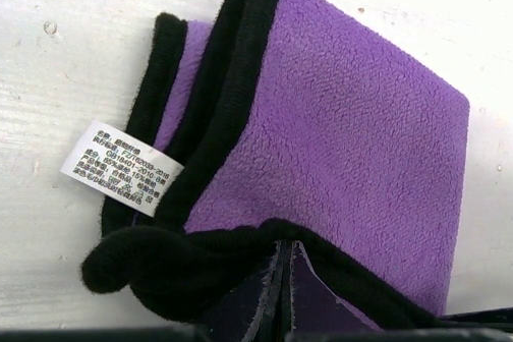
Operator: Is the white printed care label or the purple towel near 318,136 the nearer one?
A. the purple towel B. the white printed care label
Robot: B
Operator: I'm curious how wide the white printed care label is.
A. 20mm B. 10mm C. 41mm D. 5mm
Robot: A
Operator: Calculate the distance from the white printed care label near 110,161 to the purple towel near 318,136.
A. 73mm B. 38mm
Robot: A
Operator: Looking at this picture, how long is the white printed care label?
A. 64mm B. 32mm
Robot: B
